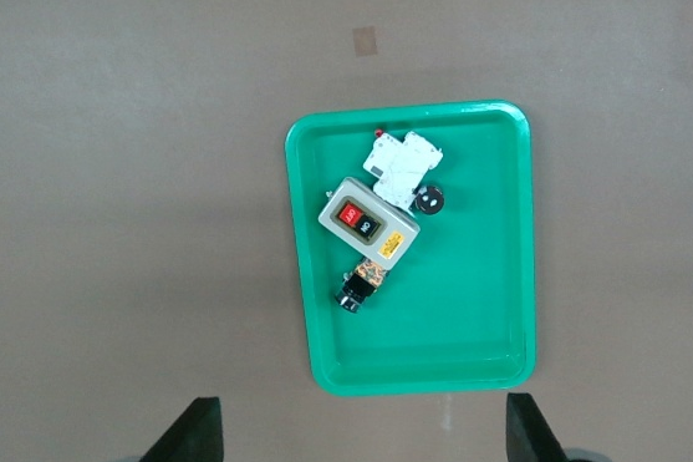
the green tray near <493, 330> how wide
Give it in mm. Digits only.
262
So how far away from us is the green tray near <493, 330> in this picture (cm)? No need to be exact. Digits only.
58
